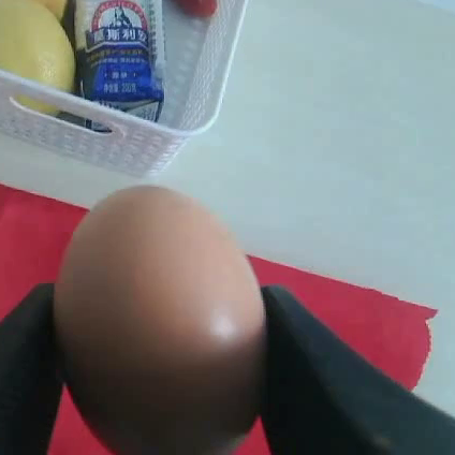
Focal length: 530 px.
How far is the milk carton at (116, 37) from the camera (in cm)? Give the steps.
Real size ≈ 5.2 cm
Opposite edges: (74, 39), (163, 35)
Size in pixels = √((163 − 74)² + (39 − 35)²) = 89 px
Distance from the camera = focal length × real size / size in pixels = 530 × 5.2 / 89 = 31.0 cm
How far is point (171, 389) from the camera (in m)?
0.09
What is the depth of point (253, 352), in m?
0.10
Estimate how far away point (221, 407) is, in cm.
9.0
